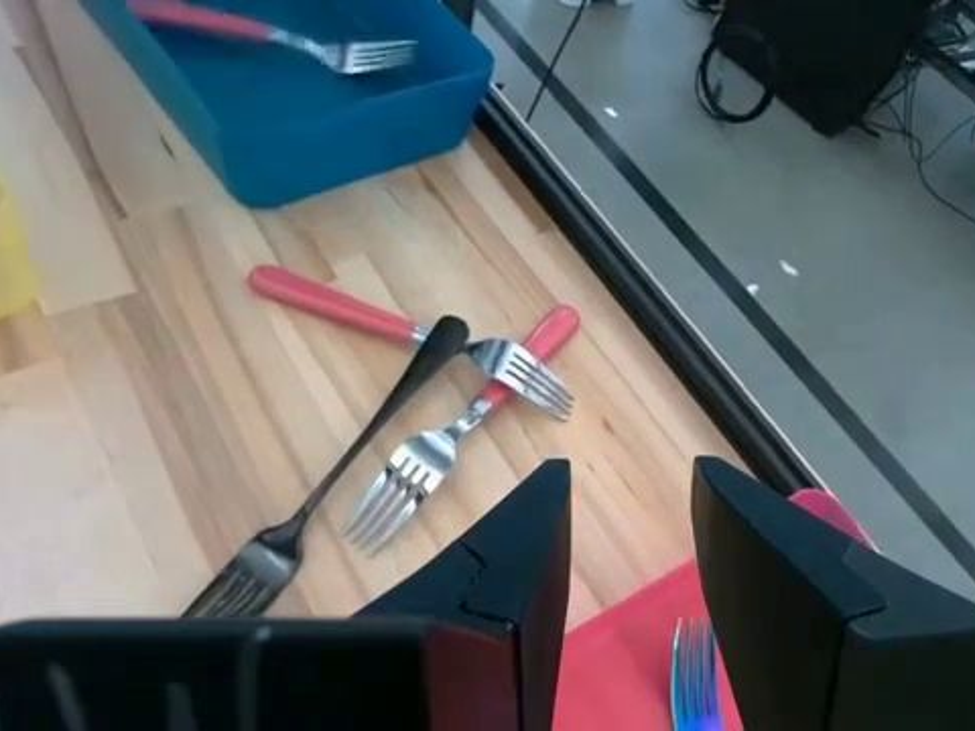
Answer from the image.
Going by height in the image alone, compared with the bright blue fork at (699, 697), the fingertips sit higher.
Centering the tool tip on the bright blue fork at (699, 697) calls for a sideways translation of 5 cm to the right.
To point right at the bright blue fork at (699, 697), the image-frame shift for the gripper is down.
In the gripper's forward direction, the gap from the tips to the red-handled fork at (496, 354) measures 25 cm.
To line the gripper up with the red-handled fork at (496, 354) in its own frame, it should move 6 cm to the left and 7 cm down.
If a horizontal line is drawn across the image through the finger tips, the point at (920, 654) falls below it.
